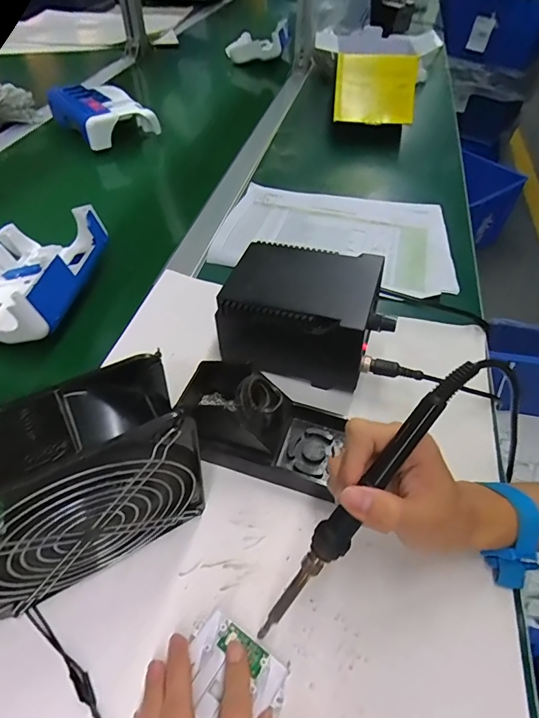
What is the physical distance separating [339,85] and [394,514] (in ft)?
2.596

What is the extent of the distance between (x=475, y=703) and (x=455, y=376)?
0.207m

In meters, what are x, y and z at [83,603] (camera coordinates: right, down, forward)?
(-0.132, 0.173, 0.304)

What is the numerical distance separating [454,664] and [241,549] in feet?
0.523

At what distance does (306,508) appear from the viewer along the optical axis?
0.348 metres

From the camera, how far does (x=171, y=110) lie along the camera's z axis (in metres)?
1.562

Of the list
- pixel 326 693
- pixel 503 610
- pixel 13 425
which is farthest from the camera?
pixel 503 610

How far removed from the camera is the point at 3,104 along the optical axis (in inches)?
29.98

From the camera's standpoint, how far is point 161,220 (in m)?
1.356

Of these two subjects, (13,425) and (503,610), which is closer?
(13,425)

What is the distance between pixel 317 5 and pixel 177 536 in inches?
43.10

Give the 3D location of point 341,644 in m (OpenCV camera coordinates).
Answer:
(0.048, 0.192, 0.289)

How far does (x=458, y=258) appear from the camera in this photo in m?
0.563

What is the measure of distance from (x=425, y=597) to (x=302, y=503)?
4.25 inches

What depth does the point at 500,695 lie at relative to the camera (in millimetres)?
269

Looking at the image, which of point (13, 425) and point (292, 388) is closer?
point (13, 425)

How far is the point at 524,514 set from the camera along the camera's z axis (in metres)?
0.301

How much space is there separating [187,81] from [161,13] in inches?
8.60

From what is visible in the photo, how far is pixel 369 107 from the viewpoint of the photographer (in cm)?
79.5

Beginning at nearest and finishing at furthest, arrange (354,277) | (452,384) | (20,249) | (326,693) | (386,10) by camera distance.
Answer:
(452,384), (326,693), (354,277), (20,249), (386,10)

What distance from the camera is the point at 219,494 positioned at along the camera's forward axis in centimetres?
35.3

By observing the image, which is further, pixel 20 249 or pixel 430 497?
pixel 20 249

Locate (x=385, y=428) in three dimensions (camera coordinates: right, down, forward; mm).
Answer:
(71, 43, 265)
